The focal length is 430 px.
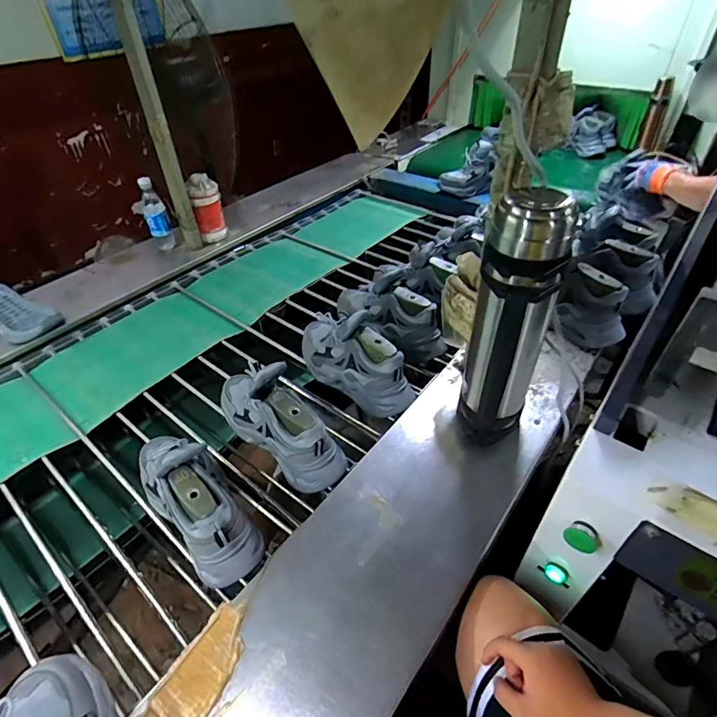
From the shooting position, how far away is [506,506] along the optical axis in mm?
656

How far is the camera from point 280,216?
152.2cm

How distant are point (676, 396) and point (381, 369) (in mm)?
463

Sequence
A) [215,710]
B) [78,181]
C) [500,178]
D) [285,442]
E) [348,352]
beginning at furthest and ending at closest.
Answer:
1. [78,181]
2. [348,352]
3. [285,442]
4. [500,178]
5. [215,710]

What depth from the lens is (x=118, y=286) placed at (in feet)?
4.061

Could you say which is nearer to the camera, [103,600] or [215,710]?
[215,710]

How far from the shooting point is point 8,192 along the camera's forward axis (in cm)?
200.6

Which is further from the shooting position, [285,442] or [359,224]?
[359,224]

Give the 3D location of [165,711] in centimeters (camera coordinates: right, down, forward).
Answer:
(-22.1, 40.2, 49.0)

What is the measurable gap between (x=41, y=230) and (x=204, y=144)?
3.859 ft

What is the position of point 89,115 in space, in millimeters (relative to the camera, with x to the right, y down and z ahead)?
(-1318, -1190, 2104)

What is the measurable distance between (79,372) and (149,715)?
717 millimetres

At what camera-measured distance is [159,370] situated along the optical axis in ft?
3.130

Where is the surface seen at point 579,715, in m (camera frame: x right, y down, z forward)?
(0.220, 0.355, 0.428)

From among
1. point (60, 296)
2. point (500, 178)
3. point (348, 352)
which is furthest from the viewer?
point (60, 296)

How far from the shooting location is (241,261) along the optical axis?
132.6 cm

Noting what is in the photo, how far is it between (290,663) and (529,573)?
0.402 metres

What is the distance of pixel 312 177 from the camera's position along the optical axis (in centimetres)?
171.6

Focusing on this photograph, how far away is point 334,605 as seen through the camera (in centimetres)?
56.9

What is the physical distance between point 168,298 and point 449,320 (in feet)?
2.556

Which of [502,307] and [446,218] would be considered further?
[446,218]

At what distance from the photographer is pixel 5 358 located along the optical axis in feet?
3.331

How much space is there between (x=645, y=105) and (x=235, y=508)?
83.55 inches
